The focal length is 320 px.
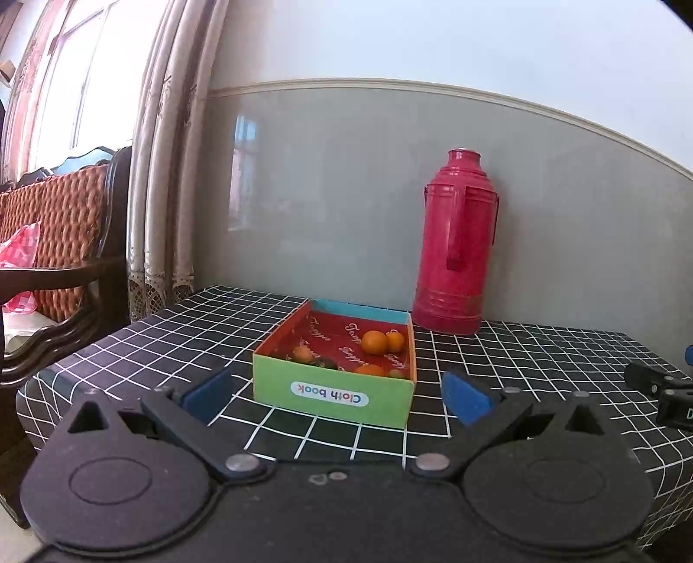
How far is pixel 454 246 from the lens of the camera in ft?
1.778

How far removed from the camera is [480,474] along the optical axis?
2.08 inches

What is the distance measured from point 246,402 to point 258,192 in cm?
58.6

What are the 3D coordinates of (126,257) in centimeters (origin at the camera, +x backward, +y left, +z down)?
(-73.3, 57.4, -9.6)

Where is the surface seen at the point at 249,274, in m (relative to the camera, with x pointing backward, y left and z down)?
(-0.810, 0.231, -0.048)

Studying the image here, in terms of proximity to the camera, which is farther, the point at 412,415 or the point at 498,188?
the point at 498,188

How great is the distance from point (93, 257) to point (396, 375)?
818 mm

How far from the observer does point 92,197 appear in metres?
0.699

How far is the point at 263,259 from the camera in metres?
0.795

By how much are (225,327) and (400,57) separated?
750mm

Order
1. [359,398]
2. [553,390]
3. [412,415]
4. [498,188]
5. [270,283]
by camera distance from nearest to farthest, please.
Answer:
1. [359,398]
2. [412,415]
3. [553,390]
4. [498,188]
5. [270,283]

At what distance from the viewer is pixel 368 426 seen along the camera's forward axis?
12.12 inches

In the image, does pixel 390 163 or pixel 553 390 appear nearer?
pixel 553 390

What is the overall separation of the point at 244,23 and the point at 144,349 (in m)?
0.942

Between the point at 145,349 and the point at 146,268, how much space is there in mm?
361

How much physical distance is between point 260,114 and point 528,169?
68.1 cm

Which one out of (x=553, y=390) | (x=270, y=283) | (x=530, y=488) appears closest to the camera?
(x=530, y=488)

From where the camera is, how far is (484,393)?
0.324ft

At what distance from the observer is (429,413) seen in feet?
1.101

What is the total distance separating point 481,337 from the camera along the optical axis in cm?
58.5

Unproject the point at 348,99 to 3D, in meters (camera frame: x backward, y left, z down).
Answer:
(-0.684, -0.021, -0.471)

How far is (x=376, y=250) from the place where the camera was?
0.740 meters

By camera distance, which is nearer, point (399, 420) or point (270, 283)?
point (399, 420)
